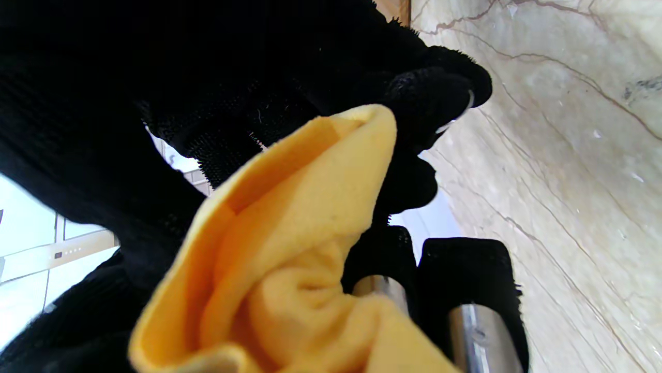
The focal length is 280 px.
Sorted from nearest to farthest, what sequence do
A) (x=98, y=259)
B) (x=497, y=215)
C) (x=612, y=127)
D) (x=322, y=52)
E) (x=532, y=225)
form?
1. (x=322, y=52)
2. (x=612, y=127)
3. (x=532, y=225)
4. (x=497, y=215)
5. (x=98, y=259)

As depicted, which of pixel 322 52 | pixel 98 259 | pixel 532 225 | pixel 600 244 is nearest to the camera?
pixel 322 52

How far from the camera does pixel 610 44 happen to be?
11.7cm

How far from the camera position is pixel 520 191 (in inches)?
8.81

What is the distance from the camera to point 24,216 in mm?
534

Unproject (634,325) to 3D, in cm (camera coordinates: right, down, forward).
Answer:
(17.8, 7.4, 15.8)

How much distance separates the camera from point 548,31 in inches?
5.68

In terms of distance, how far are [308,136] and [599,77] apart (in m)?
0.154

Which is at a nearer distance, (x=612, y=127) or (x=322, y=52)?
(x=322, y=52)

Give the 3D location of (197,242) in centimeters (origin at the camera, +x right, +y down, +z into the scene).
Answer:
(-2.1, 0.8, 4.7)

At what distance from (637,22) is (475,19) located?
0.373 feet

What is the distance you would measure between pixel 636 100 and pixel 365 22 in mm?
117

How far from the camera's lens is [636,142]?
0.121 metres

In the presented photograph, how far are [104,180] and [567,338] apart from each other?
1.074 feet

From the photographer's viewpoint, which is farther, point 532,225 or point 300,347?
point 532,225

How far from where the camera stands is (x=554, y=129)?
0.165 meters

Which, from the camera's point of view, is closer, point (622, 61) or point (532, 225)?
point (622, 61)

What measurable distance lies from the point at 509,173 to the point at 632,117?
0.113 meters

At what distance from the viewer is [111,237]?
0.496 metres

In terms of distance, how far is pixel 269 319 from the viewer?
45mm

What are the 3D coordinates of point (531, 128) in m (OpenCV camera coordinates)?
(0.136, -0.044, 0.184)

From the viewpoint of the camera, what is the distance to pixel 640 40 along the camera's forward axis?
0.344ft

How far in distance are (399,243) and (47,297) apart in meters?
0.632
